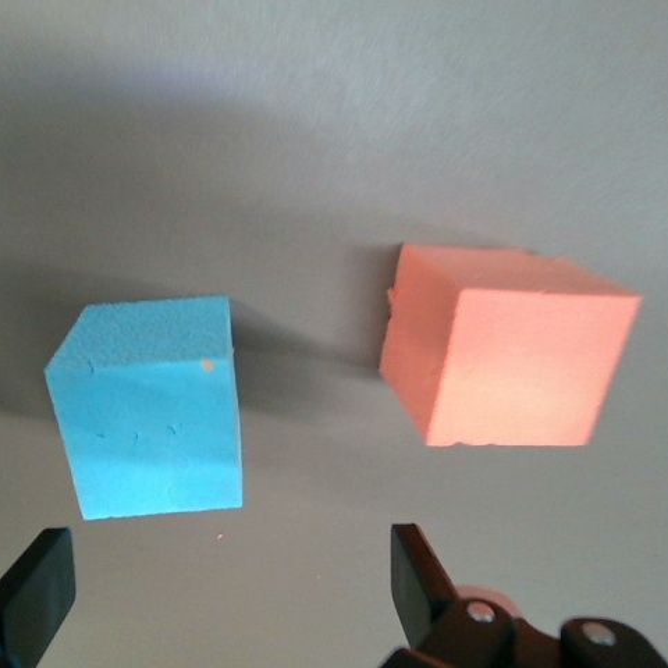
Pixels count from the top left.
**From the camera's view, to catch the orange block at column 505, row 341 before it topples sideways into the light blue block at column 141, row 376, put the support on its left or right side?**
left

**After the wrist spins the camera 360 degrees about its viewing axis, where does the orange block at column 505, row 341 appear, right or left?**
right

